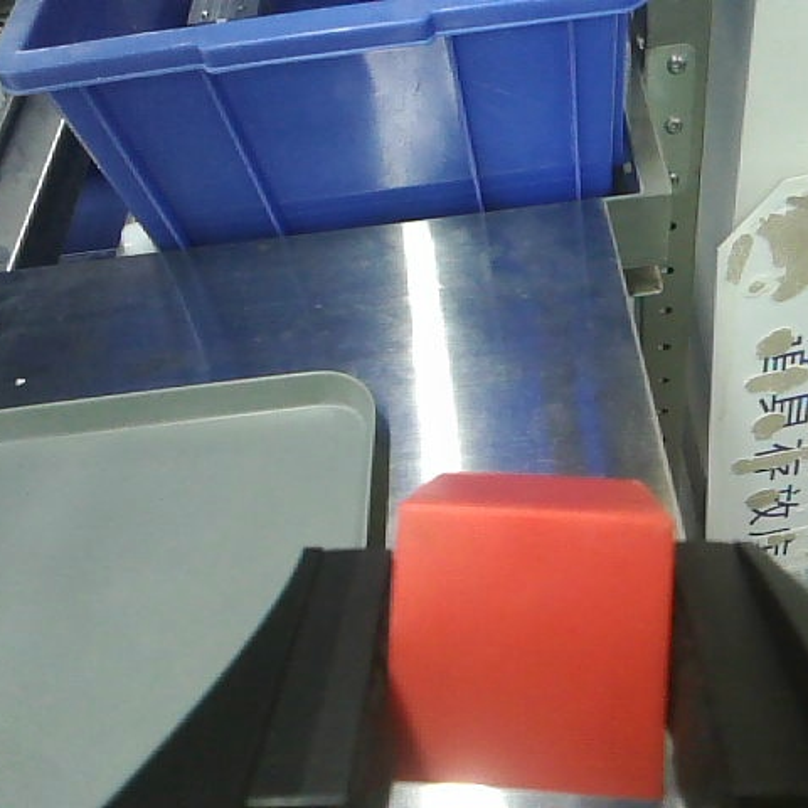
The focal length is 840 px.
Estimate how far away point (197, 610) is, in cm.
35.6
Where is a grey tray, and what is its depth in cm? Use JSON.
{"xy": [154, 514], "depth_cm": 39.0}
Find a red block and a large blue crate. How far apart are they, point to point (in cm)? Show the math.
Red block: pixel (532, 581), depth ≈ 9.8 cm
Large blue crate: pixel (312, 116), depth ≈ 48.4 cm
Offset across the image ≈ 21.2 cm
Depth offset = 48.4 − 9.8 = 38.6 cm
Distance = √(offset across the image² + depth offset²) = √(21.2² + 38.6²) = 44.0 cm
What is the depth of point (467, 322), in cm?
46.6
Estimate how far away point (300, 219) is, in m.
0.546
